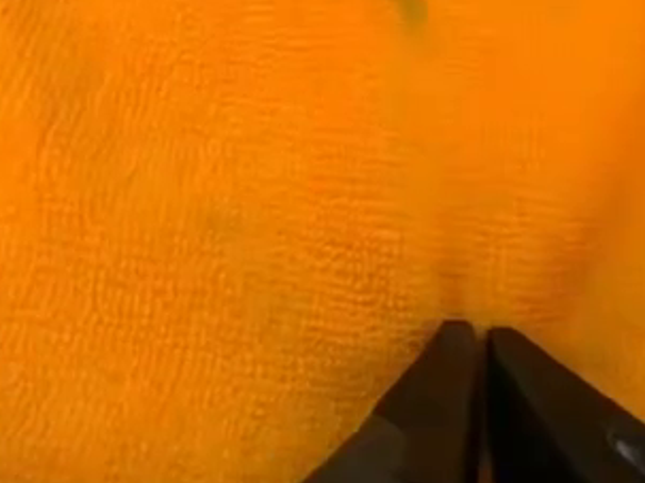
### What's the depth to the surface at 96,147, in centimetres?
11.6 centimetres

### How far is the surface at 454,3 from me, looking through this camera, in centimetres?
13.0 centimetres

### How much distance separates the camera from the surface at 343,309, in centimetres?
11.4 centimetres

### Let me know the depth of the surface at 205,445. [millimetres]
106 millimetres

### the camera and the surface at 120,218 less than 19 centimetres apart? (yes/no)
yes

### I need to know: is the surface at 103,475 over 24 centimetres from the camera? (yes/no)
no

